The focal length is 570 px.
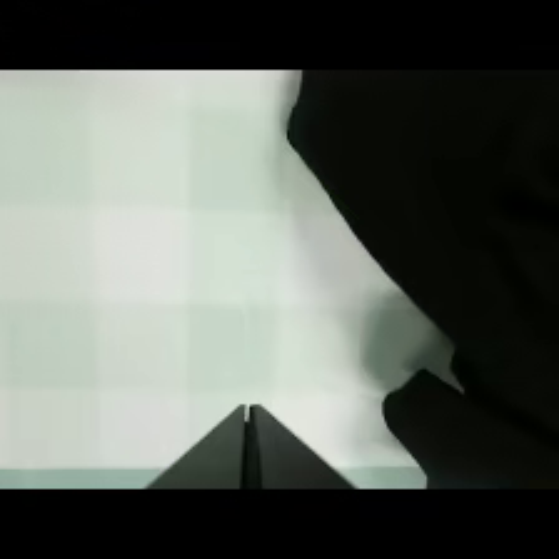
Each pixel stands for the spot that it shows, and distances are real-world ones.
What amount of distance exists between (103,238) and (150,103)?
6.1 cm

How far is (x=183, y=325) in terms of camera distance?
10.58 inches

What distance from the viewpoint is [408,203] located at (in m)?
0.251

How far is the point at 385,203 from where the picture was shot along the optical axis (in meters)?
0.251

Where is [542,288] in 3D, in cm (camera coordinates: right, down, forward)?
(13.5, -1.0, 25.8)

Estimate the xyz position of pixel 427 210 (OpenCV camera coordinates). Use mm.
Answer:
(82, -44, 252)

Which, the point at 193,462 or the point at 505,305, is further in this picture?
the point at 505,305

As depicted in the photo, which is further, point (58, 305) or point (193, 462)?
point (58, 305)

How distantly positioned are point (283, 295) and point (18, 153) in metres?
0.131

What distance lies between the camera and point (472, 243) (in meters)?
0.256

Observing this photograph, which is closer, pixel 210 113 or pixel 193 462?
pixel 193 462

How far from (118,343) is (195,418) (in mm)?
54

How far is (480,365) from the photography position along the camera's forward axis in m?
0.267

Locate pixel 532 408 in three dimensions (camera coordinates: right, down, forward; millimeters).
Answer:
(126, 42, 250)

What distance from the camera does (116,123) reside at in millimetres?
241

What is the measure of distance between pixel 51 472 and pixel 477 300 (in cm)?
22.0

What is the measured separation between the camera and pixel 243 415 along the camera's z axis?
18.4cm

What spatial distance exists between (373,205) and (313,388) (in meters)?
0.094

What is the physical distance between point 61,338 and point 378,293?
5.93 inches

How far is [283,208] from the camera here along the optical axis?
25.9 centimetres

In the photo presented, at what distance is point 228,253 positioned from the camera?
26.2 centimetres
